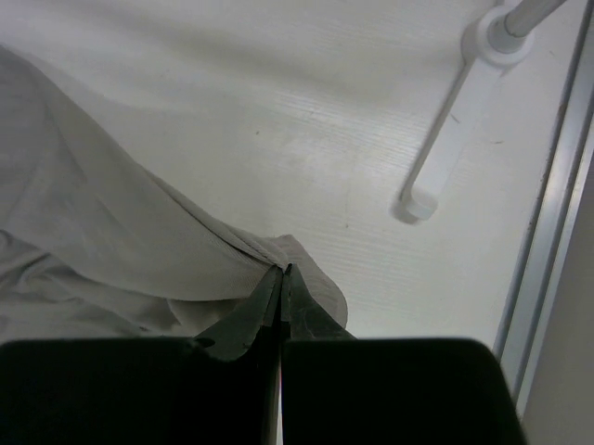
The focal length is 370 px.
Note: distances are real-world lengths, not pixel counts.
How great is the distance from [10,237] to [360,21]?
0.39 m

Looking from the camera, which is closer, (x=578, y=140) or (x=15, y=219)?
(x=15, y=219)

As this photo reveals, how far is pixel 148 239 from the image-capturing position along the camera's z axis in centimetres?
33.4

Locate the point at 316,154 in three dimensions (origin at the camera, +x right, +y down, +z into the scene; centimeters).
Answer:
(1.7, -6.8, 35.3)

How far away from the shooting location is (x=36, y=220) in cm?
33.0

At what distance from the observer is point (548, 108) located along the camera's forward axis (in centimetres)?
36.5

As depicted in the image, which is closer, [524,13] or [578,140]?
[524,13]

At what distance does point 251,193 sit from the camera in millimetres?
351

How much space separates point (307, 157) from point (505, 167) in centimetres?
19.9

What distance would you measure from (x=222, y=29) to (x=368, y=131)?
170 millimetres

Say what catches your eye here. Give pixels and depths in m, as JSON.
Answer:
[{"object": "cloth", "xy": [93, 232], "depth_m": 0.335}]

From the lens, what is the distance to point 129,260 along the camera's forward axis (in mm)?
335

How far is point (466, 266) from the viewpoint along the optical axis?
36.6 cm

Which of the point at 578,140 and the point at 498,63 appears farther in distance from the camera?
the point at 578,140

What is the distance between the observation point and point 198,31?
13.52 inches

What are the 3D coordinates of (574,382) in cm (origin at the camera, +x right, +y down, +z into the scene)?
(27.0, 15.5, 35.6)

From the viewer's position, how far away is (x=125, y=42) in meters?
0.34

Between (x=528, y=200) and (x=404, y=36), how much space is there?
0.676 ft
